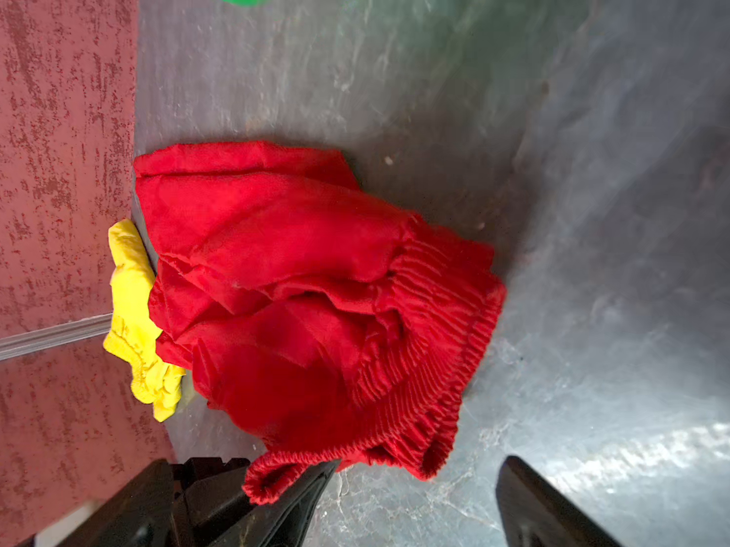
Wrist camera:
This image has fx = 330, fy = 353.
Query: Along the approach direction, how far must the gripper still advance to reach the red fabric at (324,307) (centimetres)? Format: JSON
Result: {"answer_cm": 10.0}
